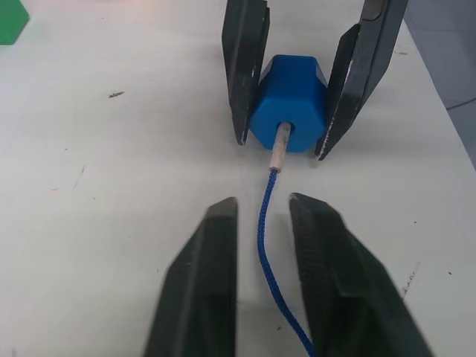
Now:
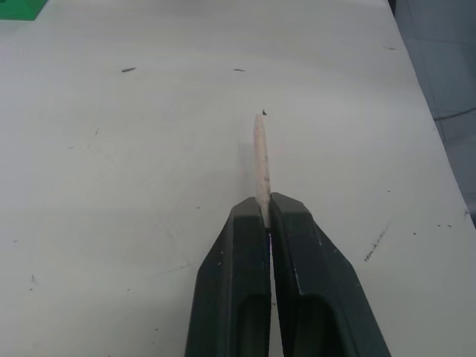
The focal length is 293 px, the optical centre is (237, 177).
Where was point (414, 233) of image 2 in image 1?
[449, 273]
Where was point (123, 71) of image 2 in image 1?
[110, 96]
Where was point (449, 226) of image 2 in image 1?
out of view
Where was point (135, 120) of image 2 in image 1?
[126, 154]
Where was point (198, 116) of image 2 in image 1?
[195, 145]
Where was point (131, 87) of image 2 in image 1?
[120, 114]
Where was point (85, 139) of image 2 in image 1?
[71, 178]
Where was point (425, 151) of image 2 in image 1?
[451, 171]
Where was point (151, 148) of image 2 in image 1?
[144, 186]
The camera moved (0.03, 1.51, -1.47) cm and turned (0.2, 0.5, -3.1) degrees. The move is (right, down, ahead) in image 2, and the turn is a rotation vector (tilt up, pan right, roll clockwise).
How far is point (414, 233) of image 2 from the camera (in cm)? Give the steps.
In image 1: (449, 273)
Lens distortion: too large to triangulate
Depth by eye: about 11.5 cm
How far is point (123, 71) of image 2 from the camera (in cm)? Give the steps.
In image 1: (110, 96)
Lens distortion: small
Corrected for the turn = (110, 96) rotated by (-0.2, -0.5, 3.1) degrees = (112, 90)
Shift in y = 90 - 71 = 19 px
Pixels from centre = 90 - 177 = -87 px
Depth = (focal length * move down - pixels from centre * move ahead) / shift = (293 * 1.51 - (-87) * (-1.47)) / 19 = (442.43 - 127.89) / 19 = 314.54 / 19 = 16.6 cm
